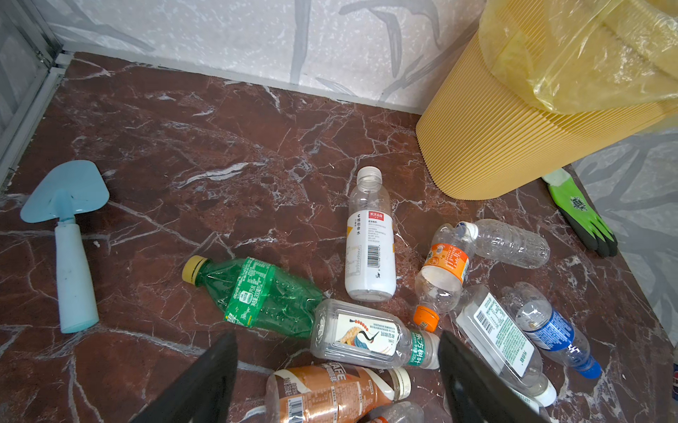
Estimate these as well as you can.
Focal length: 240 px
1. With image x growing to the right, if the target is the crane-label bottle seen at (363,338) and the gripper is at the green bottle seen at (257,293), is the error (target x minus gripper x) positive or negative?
positive
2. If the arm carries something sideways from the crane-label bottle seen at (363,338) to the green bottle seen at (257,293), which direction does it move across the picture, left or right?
left
